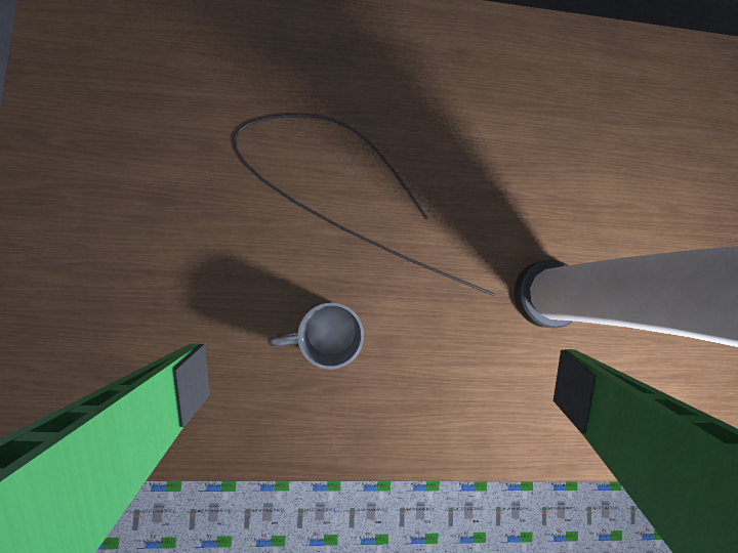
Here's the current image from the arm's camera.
From the lens, the mug at <326, 336> is about 0.440 meters away.
Point <491, 372> sits 0.462 meters from the camera.
The distance between the lens and point <411, 163> is 0.477 meters.
The distance separating the mug at <326, 336> and point <411, 163> is roughly 0.257 meters.
